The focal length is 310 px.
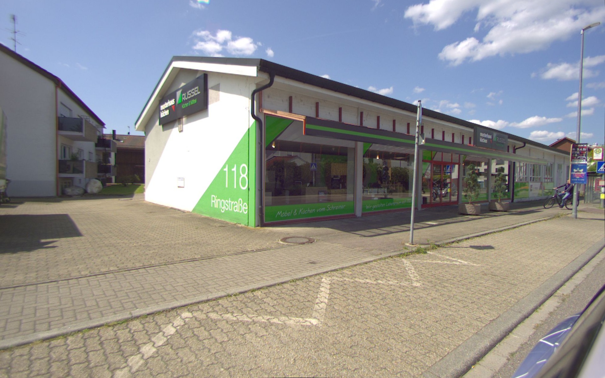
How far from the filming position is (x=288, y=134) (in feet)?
31.7

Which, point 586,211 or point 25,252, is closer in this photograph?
point 25,252

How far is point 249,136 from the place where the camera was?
906 cm

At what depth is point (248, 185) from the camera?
9.15 meters

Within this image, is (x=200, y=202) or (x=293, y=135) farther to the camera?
(x=200, y=202)

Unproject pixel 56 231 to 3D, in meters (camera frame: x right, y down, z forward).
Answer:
(-5.85, 1.08, 7.57)

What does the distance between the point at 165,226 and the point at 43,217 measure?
5297 mm

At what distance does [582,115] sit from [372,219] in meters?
11.2

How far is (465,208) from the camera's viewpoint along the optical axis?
43.2ft

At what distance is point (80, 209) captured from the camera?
13.3m

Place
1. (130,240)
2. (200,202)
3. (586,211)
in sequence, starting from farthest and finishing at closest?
(586,211) → (200,202) → (130,240)

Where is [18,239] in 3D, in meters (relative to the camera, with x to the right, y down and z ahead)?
(-5.83, 1.08, 6.52)

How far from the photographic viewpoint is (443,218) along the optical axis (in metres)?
11.3

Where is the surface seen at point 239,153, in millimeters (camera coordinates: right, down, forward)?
(-1769, -923, 9458)

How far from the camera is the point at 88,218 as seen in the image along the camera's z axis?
34.3ft

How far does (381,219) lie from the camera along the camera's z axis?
11.0 m

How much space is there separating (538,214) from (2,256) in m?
17.3

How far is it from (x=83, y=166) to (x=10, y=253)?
62.3ft

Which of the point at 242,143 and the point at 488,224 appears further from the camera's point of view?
the point at 488,224

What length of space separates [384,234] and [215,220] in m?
5.47

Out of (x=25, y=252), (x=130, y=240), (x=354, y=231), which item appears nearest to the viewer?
(x=25, y=252)

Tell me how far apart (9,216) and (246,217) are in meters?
8.75

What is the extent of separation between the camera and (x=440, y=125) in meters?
15.7
